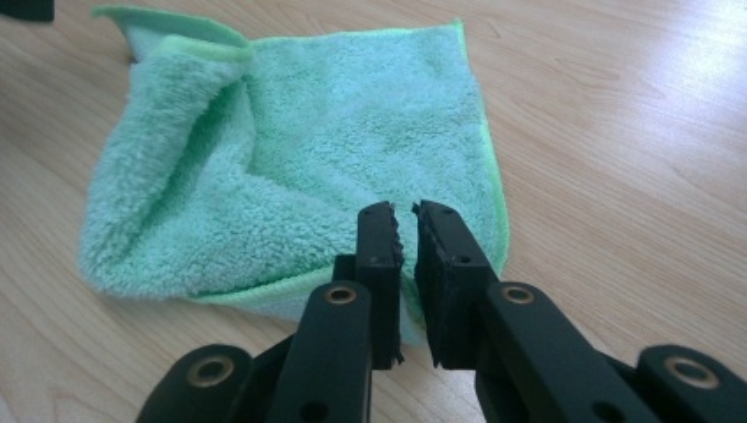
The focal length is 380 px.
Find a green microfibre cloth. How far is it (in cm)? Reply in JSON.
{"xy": [279, 131], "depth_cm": 19.8}
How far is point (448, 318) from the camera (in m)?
0.077
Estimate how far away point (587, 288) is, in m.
0.153
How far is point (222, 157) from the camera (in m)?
0.170
